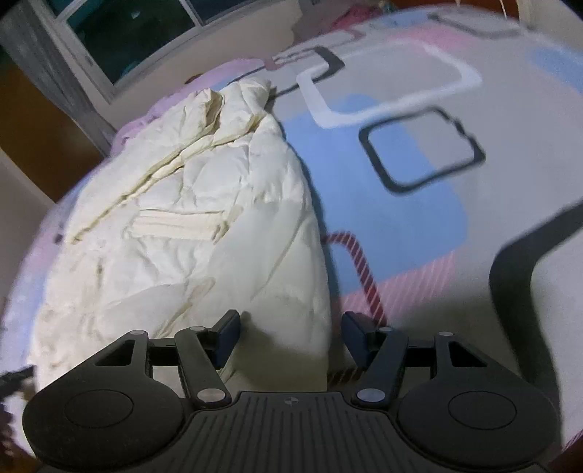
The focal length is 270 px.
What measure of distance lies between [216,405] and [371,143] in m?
0.276

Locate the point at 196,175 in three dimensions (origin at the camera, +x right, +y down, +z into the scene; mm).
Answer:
(-115, -90, 301)

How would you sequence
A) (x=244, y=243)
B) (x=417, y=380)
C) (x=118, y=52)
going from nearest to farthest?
(x=417, y=380), (x=244, y=243), (x=118, y=52)

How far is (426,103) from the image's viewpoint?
0.883 ft

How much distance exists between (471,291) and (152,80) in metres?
2.265

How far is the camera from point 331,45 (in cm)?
50.3

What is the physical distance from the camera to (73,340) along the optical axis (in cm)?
23.8

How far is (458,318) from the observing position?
148 mm

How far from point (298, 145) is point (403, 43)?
36.4cm

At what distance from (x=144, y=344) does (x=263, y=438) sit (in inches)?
2.16

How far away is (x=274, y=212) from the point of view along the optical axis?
21.1 centimetres

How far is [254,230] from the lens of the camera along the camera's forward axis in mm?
208

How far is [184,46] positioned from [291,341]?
2.167 m

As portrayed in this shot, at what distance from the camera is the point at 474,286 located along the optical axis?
0.502 feet

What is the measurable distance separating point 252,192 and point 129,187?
0.262m

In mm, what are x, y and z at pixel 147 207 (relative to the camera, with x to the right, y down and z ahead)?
(-182, -54, 303)

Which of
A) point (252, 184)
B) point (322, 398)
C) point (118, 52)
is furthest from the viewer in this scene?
point (118, 52)

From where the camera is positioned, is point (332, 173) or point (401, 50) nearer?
point (332, 173)

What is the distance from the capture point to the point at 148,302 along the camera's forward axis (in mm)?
216

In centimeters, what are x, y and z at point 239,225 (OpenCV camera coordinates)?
(-4.4, -2.1, 22.0)

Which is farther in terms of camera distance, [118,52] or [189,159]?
[118,52]

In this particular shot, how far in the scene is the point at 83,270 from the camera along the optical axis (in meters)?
0.325

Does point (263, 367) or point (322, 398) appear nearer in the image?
point (322, 398)
